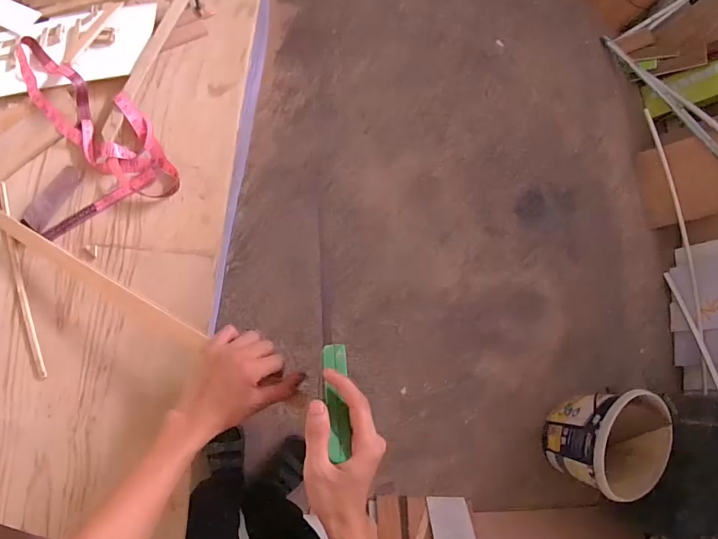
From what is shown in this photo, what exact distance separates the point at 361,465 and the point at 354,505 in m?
0.039

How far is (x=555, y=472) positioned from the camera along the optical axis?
140.1 centimetres

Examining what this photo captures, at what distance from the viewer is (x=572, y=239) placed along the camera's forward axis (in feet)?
5.470

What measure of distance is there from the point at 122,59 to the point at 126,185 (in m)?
0.204

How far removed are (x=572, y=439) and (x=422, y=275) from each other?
724 millimetres

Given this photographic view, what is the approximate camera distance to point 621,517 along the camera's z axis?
1.222 m

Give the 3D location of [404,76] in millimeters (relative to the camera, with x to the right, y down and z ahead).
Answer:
(187, -691, 1592)

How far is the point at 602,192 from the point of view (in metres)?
1.705

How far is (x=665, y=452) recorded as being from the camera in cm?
112.9

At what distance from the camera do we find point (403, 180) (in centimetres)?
156.7

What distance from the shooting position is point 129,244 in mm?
576

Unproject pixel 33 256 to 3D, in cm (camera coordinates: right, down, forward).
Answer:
(-44.6, -2.6, 53.7)

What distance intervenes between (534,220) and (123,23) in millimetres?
1476

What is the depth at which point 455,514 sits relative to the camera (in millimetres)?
1240

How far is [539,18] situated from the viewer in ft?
5.872

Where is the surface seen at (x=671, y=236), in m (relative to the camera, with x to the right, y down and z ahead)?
(1.345, -0.162, 1.661)
